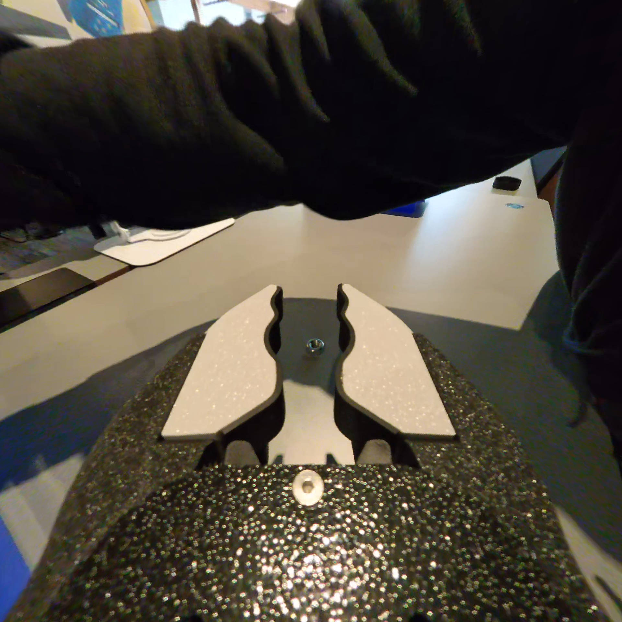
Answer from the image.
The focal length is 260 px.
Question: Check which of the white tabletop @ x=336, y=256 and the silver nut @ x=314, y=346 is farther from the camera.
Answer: I think the white tabletop.

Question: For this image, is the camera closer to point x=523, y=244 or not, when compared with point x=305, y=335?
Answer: No

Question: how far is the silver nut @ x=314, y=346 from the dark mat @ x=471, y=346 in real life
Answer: 162 mm or so.

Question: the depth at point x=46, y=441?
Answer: 209 mm.

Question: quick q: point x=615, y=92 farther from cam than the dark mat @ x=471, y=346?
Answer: No

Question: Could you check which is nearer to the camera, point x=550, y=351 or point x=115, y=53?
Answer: Point x=115, y=53 is the nearer one.

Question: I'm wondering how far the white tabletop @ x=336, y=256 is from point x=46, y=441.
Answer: Roughly 388 mm in a straight line.

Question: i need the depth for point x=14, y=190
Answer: I'd say 137 mm.

